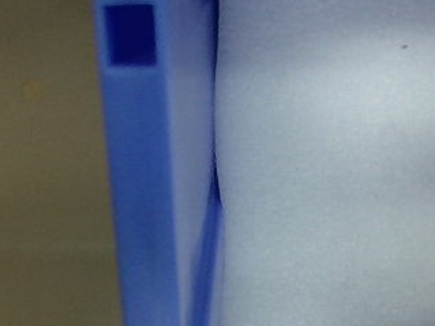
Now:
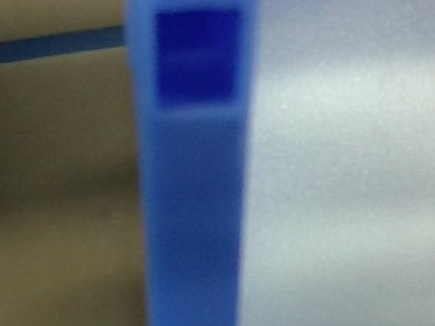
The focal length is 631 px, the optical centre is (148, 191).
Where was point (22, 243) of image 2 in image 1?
out of view
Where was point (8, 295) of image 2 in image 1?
out of view
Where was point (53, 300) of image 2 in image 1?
out of view
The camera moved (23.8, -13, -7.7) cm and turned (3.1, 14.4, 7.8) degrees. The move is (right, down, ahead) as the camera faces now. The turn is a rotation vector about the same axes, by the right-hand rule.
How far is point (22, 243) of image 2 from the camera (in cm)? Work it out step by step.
Same point in image 1: out of view, so can't triangulate
Depth ≈ 32.5 cm
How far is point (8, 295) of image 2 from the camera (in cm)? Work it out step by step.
Same point in image 1: out of view, so can't triangulate
Depth ≈ 33.4 cm
